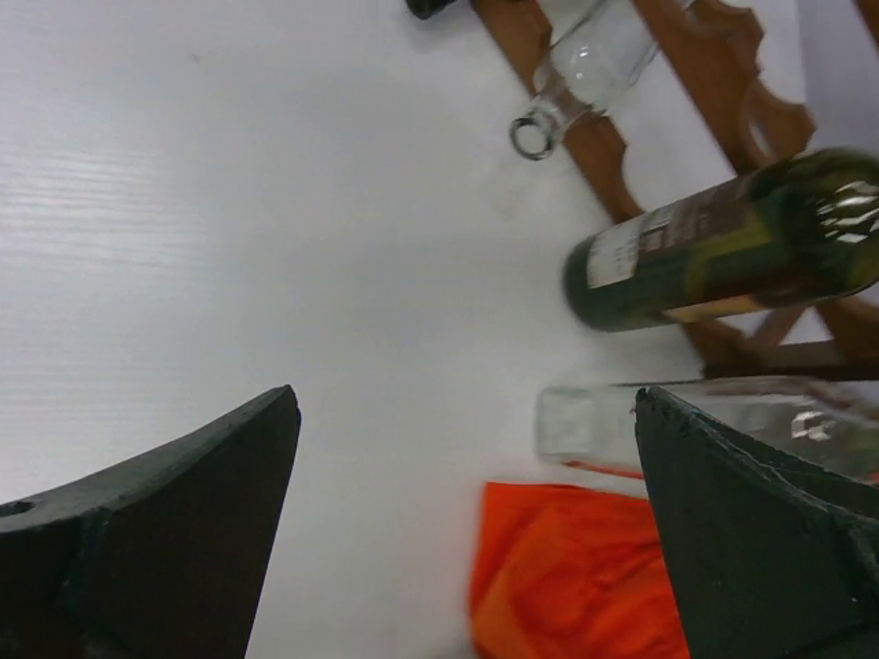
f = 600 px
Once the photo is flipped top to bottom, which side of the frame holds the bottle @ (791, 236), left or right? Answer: right
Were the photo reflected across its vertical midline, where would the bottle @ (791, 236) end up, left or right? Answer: left
